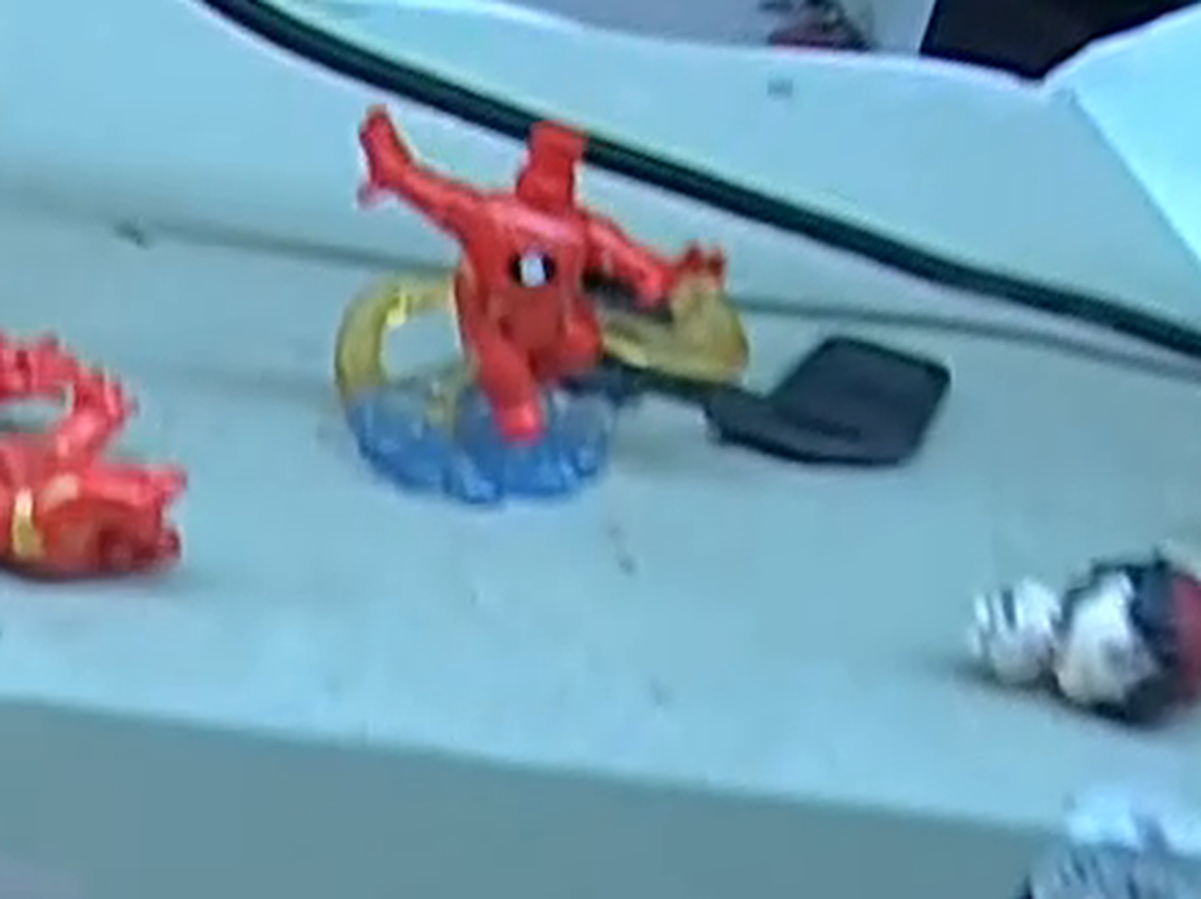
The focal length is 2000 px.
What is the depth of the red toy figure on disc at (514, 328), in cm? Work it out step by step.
Opposite edges: (333, 349), (748, 349)
True size ≈ 5.7 cm
Apparent size = 748 - 333 = 415 px
Depth = focal length × true size / apparent size = 2000 × 5.7 / 415 = 27.5 cm
